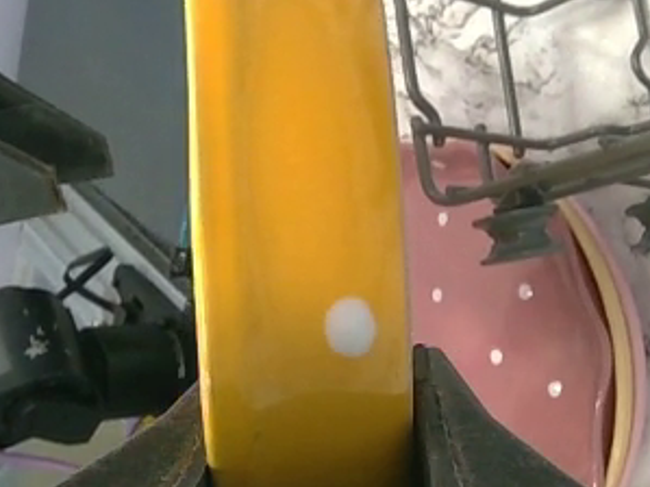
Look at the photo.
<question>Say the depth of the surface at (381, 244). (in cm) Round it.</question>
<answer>around 10 centimetres</answer>
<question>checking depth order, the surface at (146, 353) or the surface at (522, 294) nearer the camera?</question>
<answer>the surface at (522, 294)</answer>
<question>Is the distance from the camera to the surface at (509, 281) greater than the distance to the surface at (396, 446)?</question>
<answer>yes</answer>
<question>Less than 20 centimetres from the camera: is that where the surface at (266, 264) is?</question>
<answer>yes</answer>
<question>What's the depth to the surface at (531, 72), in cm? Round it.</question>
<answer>around 37 centimetres</answer>
